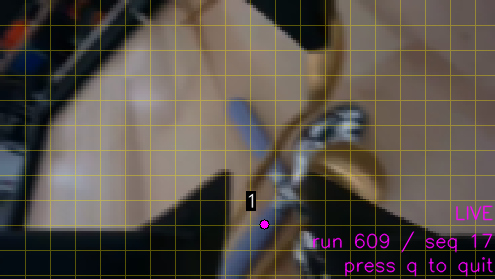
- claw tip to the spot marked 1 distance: 5.7 centimeters
